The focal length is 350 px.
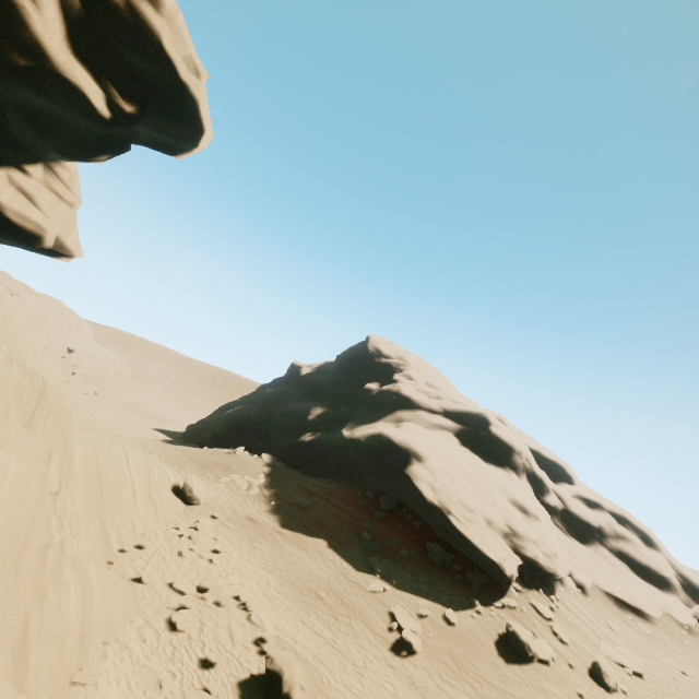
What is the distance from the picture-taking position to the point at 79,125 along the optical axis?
729 cm

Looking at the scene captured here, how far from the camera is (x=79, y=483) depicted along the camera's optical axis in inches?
581

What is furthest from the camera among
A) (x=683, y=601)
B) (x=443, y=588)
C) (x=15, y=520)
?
(x=683, y=601)

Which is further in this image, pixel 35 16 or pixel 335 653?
pixel 335 653

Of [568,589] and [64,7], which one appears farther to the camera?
[568,589]

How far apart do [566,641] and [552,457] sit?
19.5 m

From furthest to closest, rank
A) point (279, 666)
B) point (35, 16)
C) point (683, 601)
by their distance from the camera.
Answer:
point (683, 601), point (279, 666), point (35, 16)

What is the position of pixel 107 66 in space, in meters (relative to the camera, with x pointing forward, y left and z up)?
(6.73, 4.66, 5.46)

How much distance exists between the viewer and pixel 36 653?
738cm

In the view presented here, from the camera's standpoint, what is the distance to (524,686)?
1361 cm

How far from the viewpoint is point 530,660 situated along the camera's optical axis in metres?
15.0

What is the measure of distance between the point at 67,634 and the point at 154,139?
12.1m

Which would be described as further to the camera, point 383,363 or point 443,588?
point 383,363

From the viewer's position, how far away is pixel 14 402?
12914 mm

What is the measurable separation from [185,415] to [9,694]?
7636 cm

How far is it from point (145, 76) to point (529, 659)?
78.0ft

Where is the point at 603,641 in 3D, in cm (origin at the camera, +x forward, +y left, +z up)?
(1888, -1371, -1578)

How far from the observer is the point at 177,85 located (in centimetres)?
762

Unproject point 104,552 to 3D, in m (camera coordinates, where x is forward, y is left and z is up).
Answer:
(12.86, 9.02, -7.45)

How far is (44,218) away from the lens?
27.5 ft

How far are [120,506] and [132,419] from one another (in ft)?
107

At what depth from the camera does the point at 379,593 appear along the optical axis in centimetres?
1630

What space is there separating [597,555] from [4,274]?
312 ft
